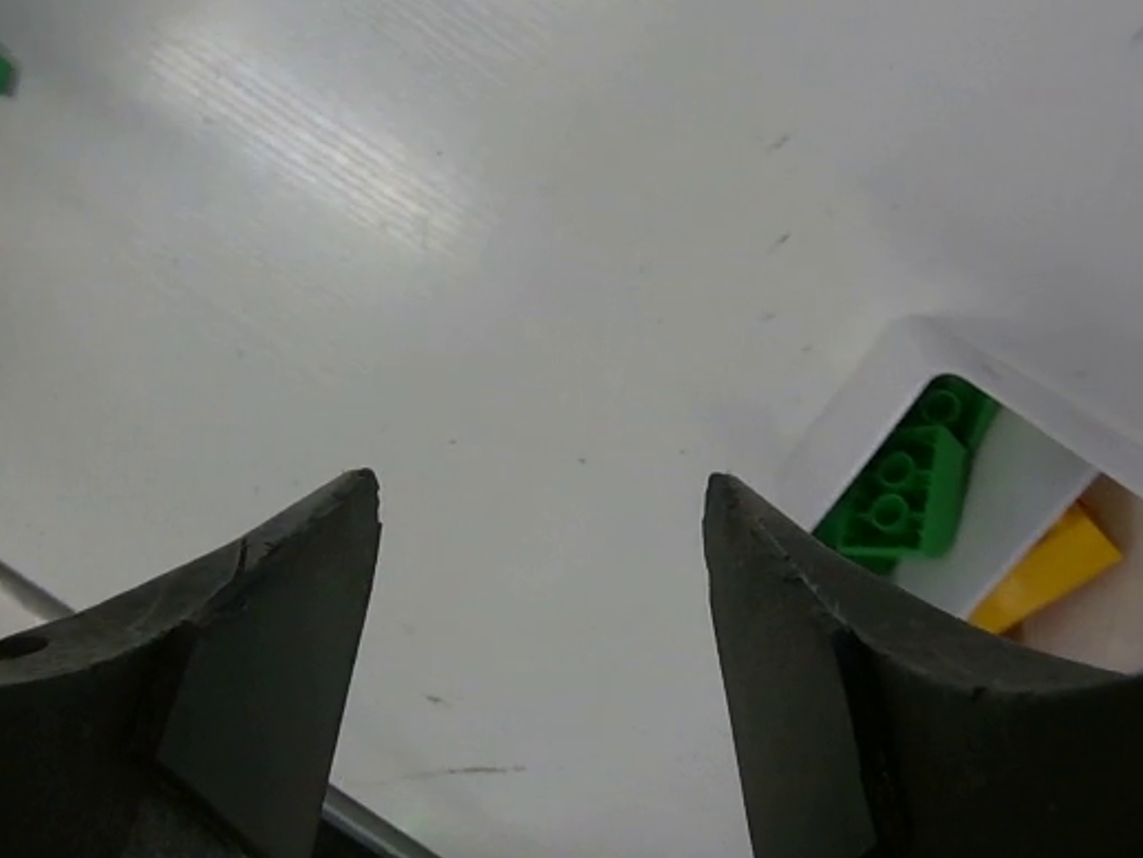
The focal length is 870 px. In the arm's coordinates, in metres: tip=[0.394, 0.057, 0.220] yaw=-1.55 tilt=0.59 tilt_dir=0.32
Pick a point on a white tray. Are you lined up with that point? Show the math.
White tray: pixel (850, 400)
Spot straight below the gripper: (664, 269)
Gap right in the image ≈ 0.073 m
Gap up in the image ≈ -0.044 m
Image right, in the arm's axes = (cos(yaw), sin(yaw)) = (cos(-1.55), sin(-1.55)) = (0.021, -1.000)
Image up, in the arm's axes = (-sin(yaw), cos(yaw)) = (1.000, 0.021)
Move = gap right × image right + gap up × image up = 0.073 × (0.021, -1.000) + (-0.044) × (1.000, 0.021) = (-0.042, -0.074) m
Goal = tip + move = (0.394, 0.057) + (-0.042, -0.074) = (0.352, -0.017) m
Distance to move = √((-0.042)² + (-0.074)²) = 0.085 m
Lined up (within 0.02 m)? 0.085 ≥ 0.02, so no
